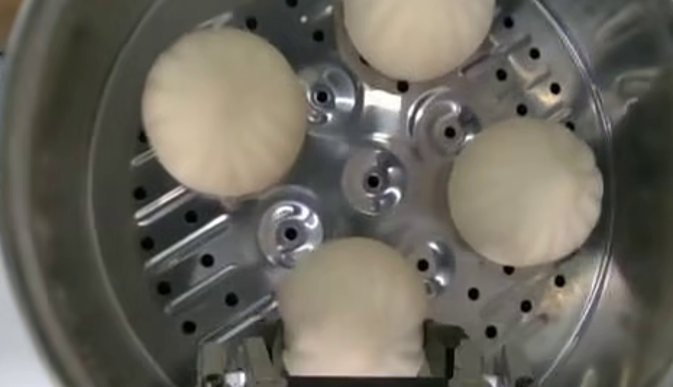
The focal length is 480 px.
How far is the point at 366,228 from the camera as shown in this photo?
9.66 inches

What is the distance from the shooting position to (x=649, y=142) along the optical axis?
0.218 m

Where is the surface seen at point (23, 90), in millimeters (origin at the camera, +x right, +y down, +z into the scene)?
(-102, -33, 156)

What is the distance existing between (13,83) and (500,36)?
22.4cm

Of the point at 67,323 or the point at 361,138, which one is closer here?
the point at 67,323

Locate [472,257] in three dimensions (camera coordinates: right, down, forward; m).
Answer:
(0.071, 0.034, 0.251)

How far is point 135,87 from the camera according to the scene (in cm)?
22.8

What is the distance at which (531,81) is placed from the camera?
0.852 feet

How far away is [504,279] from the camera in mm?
250

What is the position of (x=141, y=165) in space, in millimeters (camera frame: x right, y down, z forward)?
(-94, -13, 230)

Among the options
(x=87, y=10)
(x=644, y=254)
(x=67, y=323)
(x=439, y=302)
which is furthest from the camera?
(x=439, y=302)

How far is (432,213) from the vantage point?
0.251m

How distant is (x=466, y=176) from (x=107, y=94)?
17.2cm

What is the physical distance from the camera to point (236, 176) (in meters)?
0.215

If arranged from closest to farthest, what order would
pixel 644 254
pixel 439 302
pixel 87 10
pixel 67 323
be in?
1. pixel 67 323
2. pixel 87 10
3. pixel 644 254
4. pixel 439 302

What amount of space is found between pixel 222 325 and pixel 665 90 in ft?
0.751

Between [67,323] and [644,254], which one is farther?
[644,254]

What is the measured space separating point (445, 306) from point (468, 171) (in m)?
0.070

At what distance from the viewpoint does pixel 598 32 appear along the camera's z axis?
0.235m

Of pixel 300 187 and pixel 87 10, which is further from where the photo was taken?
pixel 300 187

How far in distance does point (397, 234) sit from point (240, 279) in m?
0.082

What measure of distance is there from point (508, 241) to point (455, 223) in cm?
2.9

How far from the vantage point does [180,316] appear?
0.226 meters
